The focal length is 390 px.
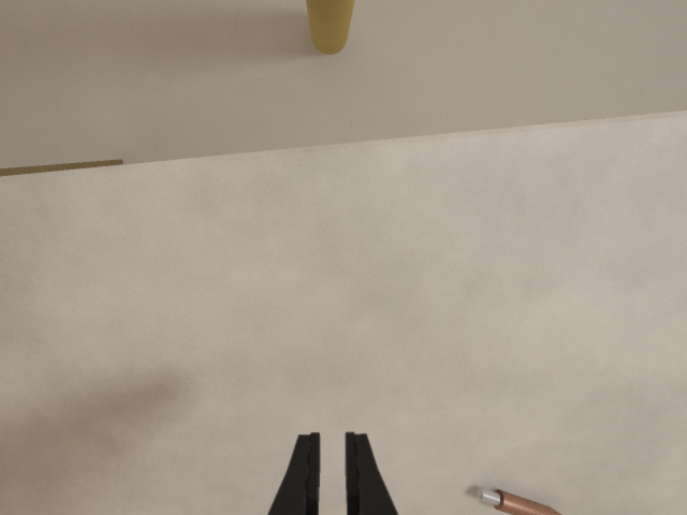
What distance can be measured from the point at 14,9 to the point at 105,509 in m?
1.198

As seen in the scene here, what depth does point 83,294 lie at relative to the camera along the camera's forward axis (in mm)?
157

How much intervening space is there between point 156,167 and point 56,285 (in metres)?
0.064

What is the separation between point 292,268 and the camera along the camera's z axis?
15.7 cm

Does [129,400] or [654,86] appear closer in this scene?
[129,400]

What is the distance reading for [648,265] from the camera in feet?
0.535

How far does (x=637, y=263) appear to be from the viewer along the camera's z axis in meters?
0.163

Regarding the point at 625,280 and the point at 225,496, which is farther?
the point at 225,496

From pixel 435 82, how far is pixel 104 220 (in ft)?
3.275

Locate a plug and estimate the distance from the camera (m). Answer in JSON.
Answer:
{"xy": [513, 503], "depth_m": 0.187}

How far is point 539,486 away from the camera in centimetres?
19.5

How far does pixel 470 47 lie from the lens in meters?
0.969

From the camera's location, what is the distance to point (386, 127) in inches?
39.93

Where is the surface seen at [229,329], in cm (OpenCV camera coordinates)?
(-4.8, 3.1, 16.4)

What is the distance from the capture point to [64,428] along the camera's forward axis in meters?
0.174

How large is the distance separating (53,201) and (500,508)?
0.774ft

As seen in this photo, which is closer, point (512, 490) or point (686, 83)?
point (512, 490)

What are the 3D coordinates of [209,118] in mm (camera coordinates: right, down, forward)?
(-341, -354, 991)
